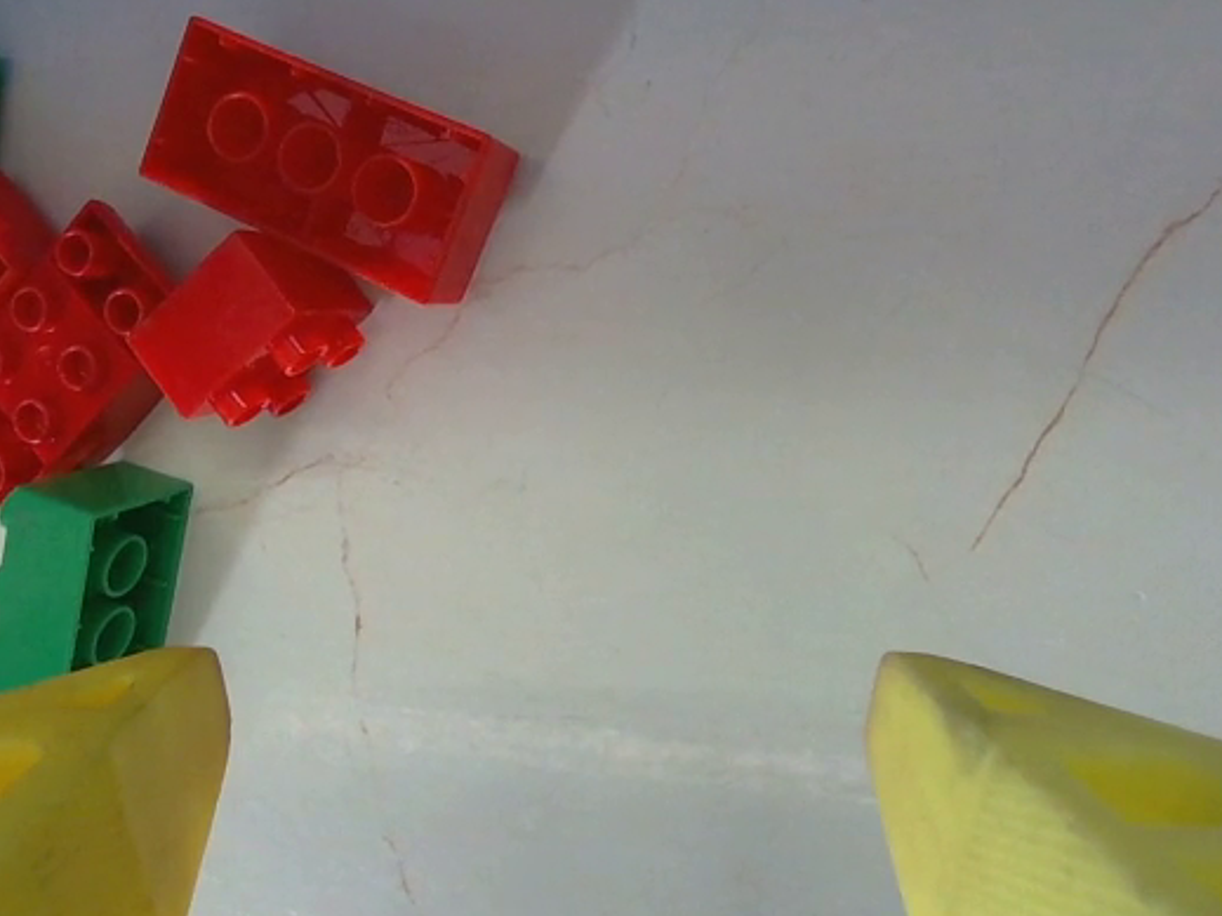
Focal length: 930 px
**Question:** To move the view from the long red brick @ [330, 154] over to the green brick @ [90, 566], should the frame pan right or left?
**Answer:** left

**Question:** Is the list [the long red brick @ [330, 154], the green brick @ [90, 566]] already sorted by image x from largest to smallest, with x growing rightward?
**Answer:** yes

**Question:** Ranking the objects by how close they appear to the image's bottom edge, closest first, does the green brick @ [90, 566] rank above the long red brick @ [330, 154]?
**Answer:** yes

